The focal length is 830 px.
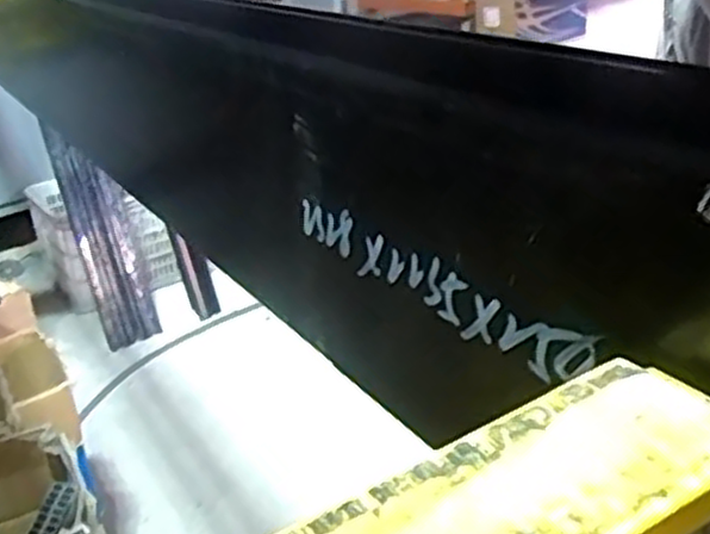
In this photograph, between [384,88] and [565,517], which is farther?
[384,88]

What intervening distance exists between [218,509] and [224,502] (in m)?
0.02

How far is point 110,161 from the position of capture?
1703 mm

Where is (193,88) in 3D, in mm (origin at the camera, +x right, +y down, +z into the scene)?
(-359, -396, 1812)

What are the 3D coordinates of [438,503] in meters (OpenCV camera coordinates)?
(0.018, 0.050, 0.187)

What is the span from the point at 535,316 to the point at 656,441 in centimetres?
7.4

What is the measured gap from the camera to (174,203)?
183.7 centimetres

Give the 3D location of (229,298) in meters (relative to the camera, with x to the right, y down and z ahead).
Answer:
(-0.327, 0.082, 2.164)

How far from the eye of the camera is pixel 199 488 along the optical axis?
1.58 meters

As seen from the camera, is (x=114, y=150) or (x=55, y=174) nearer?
(x=114, y=150)

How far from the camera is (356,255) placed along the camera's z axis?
0.36 m

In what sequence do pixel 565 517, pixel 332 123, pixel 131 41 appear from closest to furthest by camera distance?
1. pixel 565 517
2. pixel 332 123
3. pixel 131 41

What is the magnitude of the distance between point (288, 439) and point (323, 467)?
0.12m

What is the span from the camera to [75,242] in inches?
85.13

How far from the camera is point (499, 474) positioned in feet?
0.63

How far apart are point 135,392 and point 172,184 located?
0.49 metres

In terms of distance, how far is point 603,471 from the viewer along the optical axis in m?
0.19

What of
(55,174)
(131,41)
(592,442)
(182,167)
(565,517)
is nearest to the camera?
(565,517)

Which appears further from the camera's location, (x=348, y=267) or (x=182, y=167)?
(x=182, y=167)

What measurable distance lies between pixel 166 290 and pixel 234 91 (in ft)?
2.46

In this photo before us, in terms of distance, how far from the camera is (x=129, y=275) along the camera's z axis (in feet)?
6.73

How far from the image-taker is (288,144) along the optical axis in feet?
6.46

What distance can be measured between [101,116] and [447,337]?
1.50m
